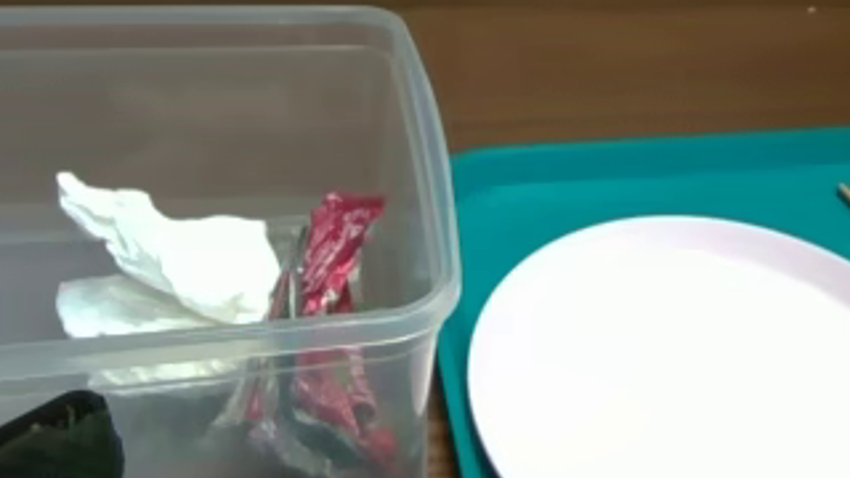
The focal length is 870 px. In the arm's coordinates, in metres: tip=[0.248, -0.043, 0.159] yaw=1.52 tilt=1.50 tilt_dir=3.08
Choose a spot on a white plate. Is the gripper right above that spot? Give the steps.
White plate: pixel (721, 389)
Going straight down, the gripper lands: below the picture
Error right in the picture ≈ 0.085 m
Error up in the picture ≈ 0.161 m
Picture right, in the arm's axes = (cos(yaw), sin(yaw)) = (cos(1.52), sin(1.52)) = (0.051, 0.999)
Picture up, in the arm's axes = (-sin(yaw), cos(yaw)) = (-0.999, 0.051)
Move = error right × picture right + error up × picture up = 0.085 × (0.051, 0.999) + 0.161 × (-0.999, 0.051) = (-0.157, 0.093) m
New position = tip + move = (0.248, -0.043) + (-0.157, 0.093) = (0.091, 0.050) m
Distance to move = √((-0.157)² + 0.093²) = 0.182 m
Lined up (within 0.02 m)? 0.182 ≥ 0.02, so no
